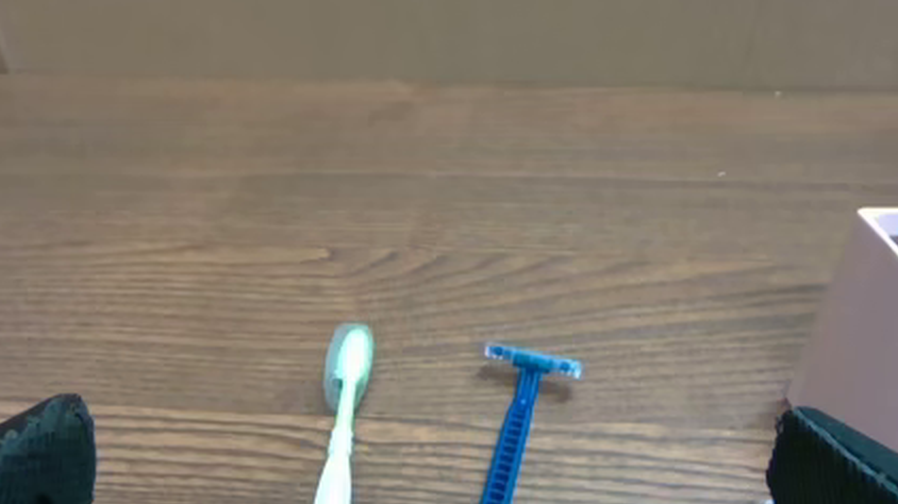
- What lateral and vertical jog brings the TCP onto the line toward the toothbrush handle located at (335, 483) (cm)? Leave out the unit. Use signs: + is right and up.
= (-3.8, -14.1)
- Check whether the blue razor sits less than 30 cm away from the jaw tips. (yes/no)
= Yes
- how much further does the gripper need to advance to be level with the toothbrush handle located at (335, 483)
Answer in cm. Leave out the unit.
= 11.2
